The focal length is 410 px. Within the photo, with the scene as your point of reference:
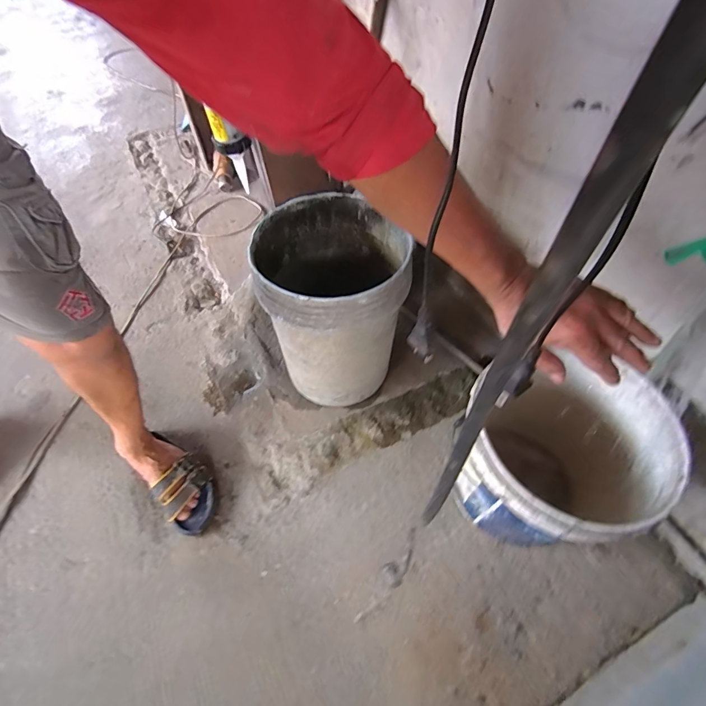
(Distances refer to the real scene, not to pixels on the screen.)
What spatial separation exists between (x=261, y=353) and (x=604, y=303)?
2.667ft

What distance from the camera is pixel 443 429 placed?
0.943 metres

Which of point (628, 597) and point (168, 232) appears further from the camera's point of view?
point (168, 232)

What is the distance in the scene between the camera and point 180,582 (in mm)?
787

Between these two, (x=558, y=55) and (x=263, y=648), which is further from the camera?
(x=263, y=648)

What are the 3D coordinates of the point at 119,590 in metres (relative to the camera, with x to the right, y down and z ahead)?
(-0.447, 0.455, 0.782)

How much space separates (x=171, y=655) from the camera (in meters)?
0.729

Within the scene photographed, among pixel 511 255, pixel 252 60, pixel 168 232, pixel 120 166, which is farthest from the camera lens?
pixel 120 166

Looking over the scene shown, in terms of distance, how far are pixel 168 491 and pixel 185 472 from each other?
0.047 meters

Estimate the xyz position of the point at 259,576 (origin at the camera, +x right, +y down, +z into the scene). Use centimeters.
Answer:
(-18.1, 43.2, 79.0)

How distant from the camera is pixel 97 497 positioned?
883 mm

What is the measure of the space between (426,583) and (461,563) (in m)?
0.080

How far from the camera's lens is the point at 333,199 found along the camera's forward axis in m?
0.819

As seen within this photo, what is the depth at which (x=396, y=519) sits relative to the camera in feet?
2.757

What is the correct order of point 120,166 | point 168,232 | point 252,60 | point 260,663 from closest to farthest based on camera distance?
point 252,60
point 260,663
point 168,232
point 120,166

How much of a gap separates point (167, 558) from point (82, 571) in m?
0.169

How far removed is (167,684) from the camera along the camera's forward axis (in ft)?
2.324

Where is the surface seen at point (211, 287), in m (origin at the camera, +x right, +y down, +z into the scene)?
(-0.421, -0.196, 1.218)

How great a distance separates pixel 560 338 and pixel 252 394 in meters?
0.760

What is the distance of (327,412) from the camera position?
963 mm

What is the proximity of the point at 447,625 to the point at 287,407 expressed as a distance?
0.542 metres

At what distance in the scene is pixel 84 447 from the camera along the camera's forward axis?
0.942 meters
